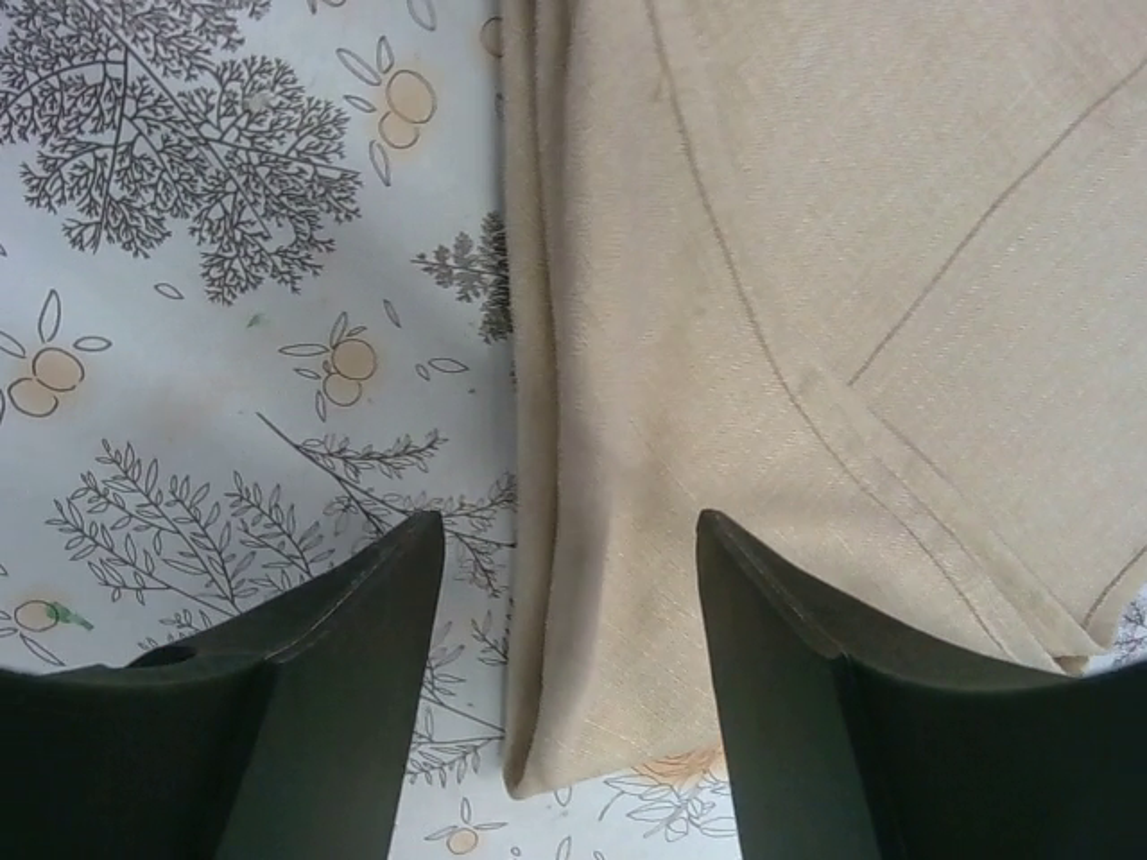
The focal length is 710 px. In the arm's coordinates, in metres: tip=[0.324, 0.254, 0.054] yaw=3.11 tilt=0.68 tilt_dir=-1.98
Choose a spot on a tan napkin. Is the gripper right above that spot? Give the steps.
Tan napkin: pixel (830, 240)
Spot straight below the gripper: (528, 477)
Offset right in the picture ≈ 0.086 m
Offset up in the picture ≈ 0.061 m
Picture right, in the arm's axes = (cos(yaw), sin(yaw)) = (cos(3.11), sin(3.11)) = (-1.000, 0.032)
Picture up, in the arm's axes = (-sin(yaw), cos(yaw)) = (-0.032, -1.000)
Move = offset right × picture right + offset up × picture up = 0.086 × (-1.000, 0.032) + 0.061 × (-0.032, -1.000) = (-0.088, -0.058) m
Goal = tip + move = (0.324, 0.254) + (-0.088, -0.058) = (0.236, 0.196) m
Length of the move = √((-0.088)² + (-0.058)²) = 0.105 m
Lined up (within 0.02 m)? 0.105 ≥ 0.02, so no
